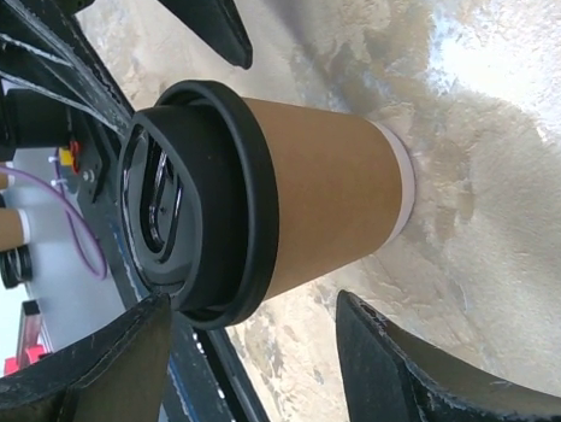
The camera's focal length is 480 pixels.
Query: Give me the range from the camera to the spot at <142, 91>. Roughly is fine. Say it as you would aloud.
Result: Forty centimetres
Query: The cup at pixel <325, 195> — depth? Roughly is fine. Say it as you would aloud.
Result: Sixteen centimetres
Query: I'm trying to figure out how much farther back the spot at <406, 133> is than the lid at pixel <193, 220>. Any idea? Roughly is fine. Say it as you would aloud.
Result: Six centimetres
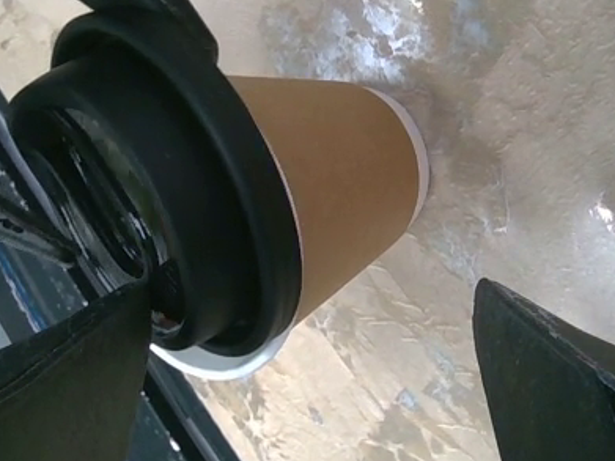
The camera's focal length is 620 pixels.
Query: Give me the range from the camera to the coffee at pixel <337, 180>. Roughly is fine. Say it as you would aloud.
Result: Fifteen centimetres
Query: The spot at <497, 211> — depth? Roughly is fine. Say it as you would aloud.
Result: Twenty-one centimetres
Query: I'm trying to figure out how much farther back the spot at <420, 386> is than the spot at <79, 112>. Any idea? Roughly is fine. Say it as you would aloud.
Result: Twelve centimetres
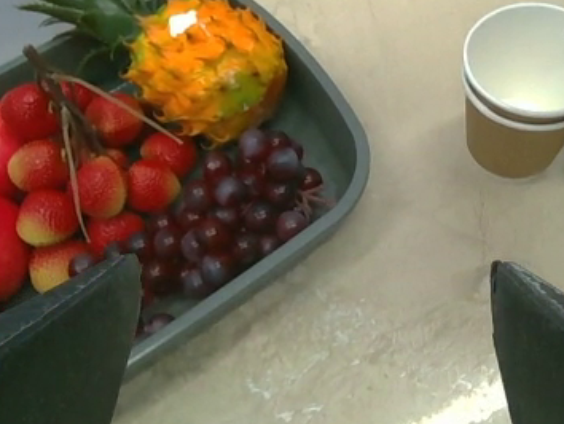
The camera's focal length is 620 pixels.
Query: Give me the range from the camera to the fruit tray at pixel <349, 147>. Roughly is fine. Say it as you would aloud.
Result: Forty-two centimetres
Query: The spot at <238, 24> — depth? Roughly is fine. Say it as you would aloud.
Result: Forty-one centimetres
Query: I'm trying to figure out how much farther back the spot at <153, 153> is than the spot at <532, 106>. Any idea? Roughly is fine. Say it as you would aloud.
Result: Eight centimetres
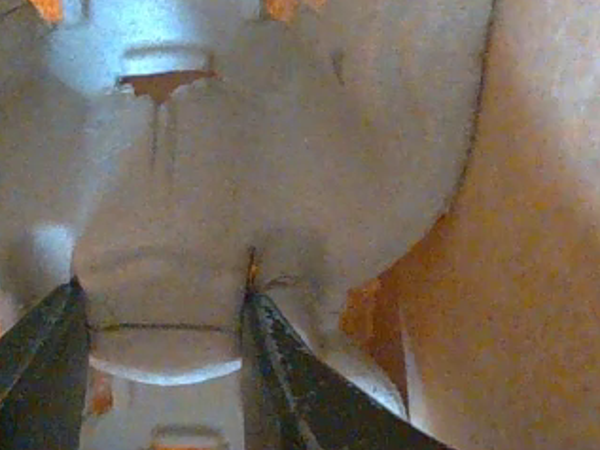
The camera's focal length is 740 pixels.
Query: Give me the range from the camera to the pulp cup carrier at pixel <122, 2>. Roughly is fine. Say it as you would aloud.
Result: Thirteen centimetres
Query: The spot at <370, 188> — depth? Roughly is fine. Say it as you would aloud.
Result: Thirteen centimetres
